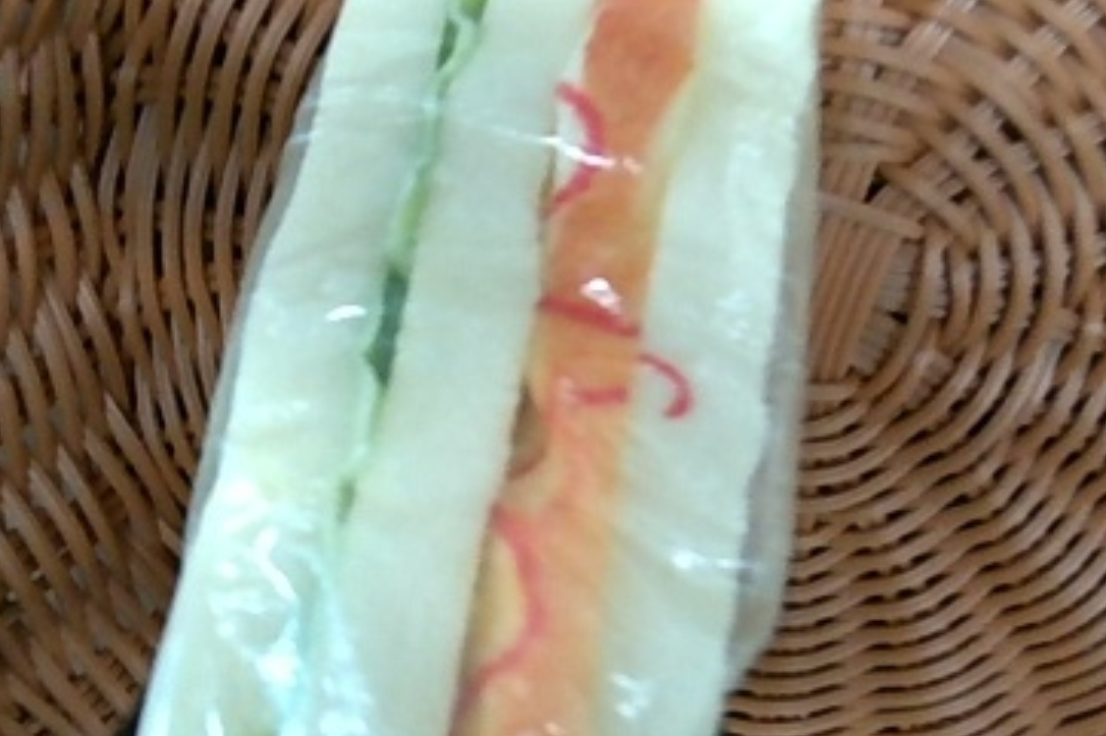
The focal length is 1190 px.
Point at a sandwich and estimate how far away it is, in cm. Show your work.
Position in the image: (502, 419)
Edges: (233, 332), (790, 461)
Span in the image = sqrt((790 - 233)**2 + (461 - 332)**2) = 572 px
Actual span ~ 5.7 cm
Distance from the camera = focal length * actual span / span in the image = 1190 * 5.7 / 572 = 11.9 cm
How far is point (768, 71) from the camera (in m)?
0.125
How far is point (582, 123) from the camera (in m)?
0.122
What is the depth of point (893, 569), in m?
0.200
